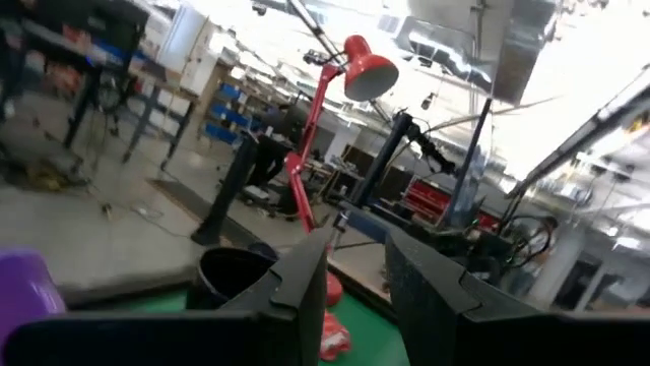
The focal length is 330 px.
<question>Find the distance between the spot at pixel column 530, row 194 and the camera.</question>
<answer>Somewhere near 160.3 in.</answer>
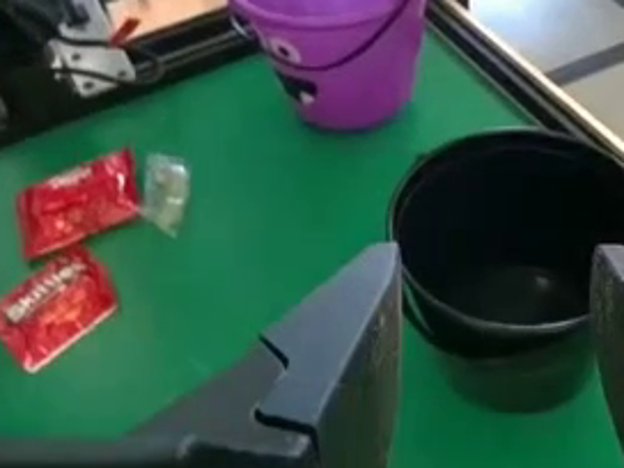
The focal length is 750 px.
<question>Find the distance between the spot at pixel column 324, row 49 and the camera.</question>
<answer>Somewhere near 21.3 in.</answer>
